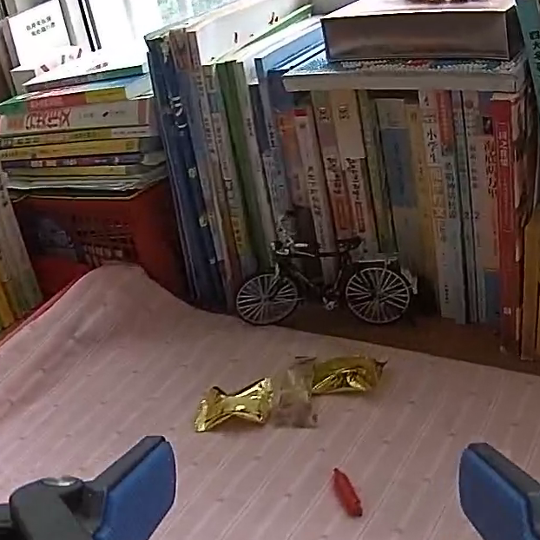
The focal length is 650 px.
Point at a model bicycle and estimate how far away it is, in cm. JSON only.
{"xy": [376, 286], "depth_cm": 62.5}
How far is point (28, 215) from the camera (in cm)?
75.6
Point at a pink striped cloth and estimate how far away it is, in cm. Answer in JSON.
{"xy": [115, 365], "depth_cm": 64.2}
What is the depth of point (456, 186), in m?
0.549
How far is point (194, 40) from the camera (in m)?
0.543
